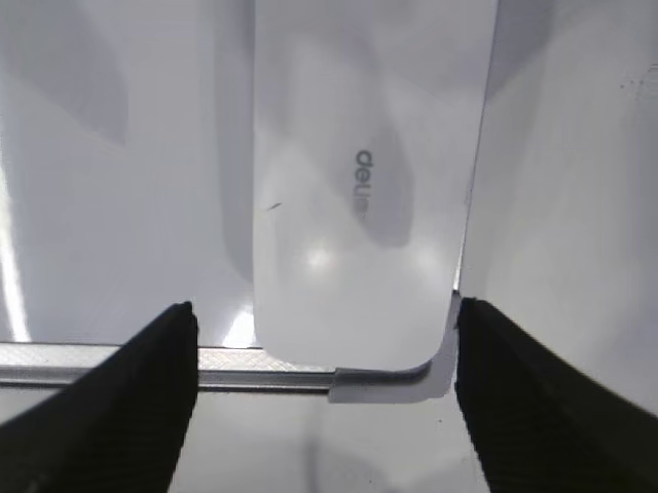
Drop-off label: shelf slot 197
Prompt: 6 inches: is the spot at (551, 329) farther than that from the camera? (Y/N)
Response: Y

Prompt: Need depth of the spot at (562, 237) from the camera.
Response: 7.8 inches

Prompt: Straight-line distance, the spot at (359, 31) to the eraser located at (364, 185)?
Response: 1.7 inches

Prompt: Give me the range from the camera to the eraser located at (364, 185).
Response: 5.9 inches

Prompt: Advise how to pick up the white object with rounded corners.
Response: Grip it gently by its two long sides and lift it straight off the surface.

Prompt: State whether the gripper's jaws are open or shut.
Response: The gripper's jaws are open.

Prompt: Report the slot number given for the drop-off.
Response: The drop-off is shelf slot 197.

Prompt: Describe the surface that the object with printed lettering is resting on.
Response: A glossy, pale surface with a metallic edge strip

